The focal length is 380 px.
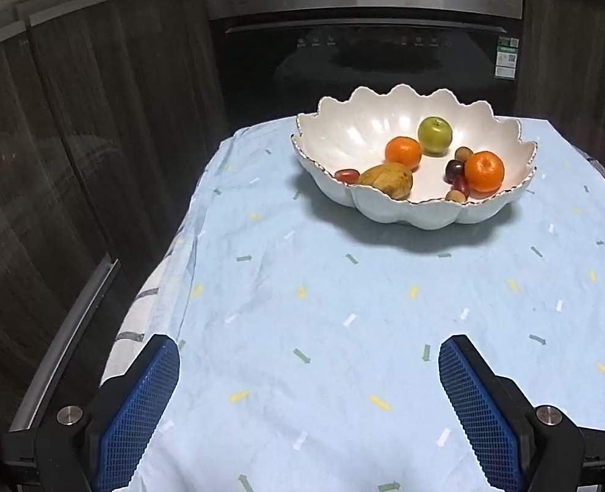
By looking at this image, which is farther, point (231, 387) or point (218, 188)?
point (218, 188)

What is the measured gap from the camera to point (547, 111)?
0.613 metres

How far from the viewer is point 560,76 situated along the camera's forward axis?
1.825ft

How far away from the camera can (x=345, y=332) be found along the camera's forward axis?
0.289 metres

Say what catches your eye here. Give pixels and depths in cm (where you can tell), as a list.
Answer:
- brown pear [387, 180]
- green apple [435, 134]: 43.9 cm
- built-in oven [362, 55]: 61.7 cm
- white scalloped bowl [356, 141]: 48.3 cm
- light blue cloth [349, 311]: 30.3 cm

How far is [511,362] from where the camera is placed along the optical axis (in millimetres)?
245

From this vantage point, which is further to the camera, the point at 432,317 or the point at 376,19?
the point at 376,19

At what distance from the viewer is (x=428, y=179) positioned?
0.423 m

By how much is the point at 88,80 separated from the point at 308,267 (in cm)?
35.4

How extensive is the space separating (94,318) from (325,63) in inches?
22.54

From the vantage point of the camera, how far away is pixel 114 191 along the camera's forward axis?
1.532ft

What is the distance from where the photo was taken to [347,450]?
0.707ft

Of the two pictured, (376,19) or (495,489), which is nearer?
(495,489)

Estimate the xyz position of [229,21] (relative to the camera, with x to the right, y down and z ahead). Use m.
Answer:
(-0.136, -0.414, 0.598)

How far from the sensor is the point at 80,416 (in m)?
0.069

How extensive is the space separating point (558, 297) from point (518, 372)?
0.096 m

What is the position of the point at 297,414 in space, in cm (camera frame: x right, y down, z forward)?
(-0.4, 11.5, 23.8)

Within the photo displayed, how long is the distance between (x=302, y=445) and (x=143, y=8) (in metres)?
0.609
